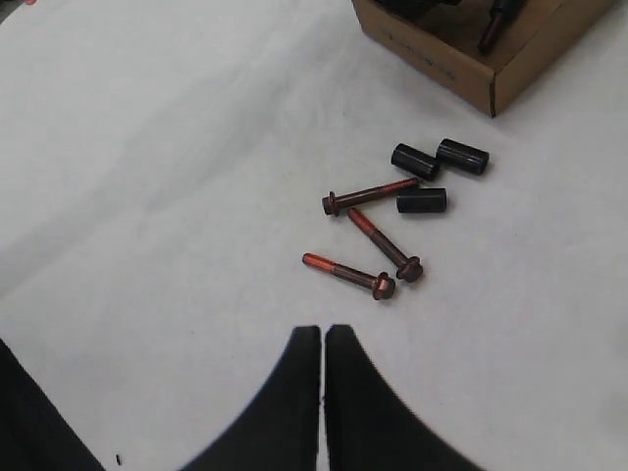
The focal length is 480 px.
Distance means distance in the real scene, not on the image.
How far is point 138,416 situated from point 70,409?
6.9 centimetres

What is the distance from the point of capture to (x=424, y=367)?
0.32m

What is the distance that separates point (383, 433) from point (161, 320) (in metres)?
0.36

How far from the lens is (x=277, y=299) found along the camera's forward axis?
375mm

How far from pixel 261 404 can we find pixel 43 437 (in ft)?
1.35

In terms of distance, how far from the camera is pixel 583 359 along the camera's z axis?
29.4 centimetres

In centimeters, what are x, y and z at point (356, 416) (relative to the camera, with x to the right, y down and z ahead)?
(0.6, 3.3, 8.0)

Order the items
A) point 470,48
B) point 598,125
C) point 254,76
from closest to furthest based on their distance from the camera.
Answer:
point 598,125 < point 470,48 < point 254,76

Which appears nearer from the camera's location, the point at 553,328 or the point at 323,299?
the point at 553,328

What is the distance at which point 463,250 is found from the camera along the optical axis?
342mm

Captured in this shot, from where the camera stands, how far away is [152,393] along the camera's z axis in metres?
0.38

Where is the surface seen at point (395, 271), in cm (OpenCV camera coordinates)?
(5.6, 4.2, 35.2)

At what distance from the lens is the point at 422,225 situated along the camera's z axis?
1.177 ft

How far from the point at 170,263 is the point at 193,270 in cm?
2.6

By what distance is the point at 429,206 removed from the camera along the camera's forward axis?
0.35 m

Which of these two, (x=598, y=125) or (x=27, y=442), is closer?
(x=598, y=125)

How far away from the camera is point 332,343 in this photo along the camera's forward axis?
105 millimetres

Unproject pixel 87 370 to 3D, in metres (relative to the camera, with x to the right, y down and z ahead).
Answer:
(-0.194, 0.131, 0.410)

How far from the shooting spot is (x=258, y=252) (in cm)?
39.6

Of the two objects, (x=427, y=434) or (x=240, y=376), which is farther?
(x=240, y=376)

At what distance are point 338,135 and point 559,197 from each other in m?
0.18

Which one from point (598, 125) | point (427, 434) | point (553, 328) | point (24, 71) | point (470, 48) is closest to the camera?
point (427, 434)

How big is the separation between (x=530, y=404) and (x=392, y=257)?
4.87 inches
